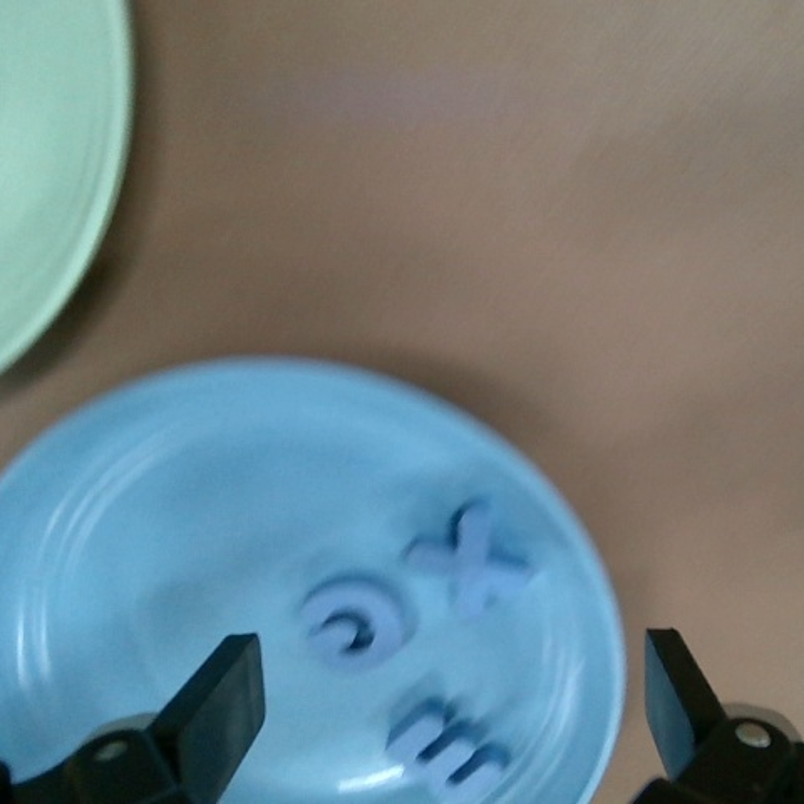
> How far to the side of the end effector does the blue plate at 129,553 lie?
10.0 cm to the left
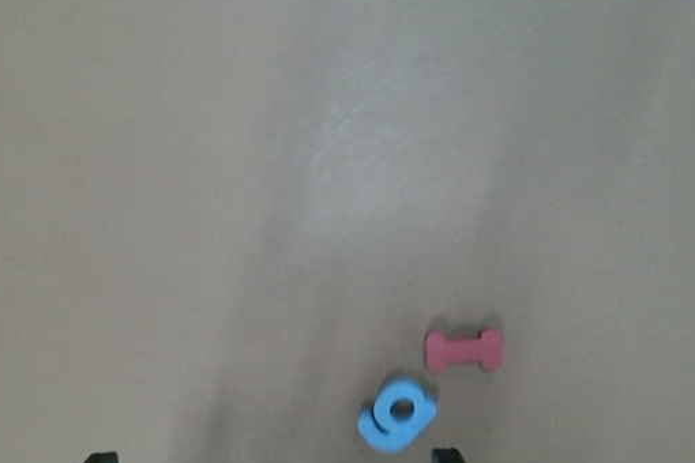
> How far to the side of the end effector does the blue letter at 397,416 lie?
5.0 cm to the right
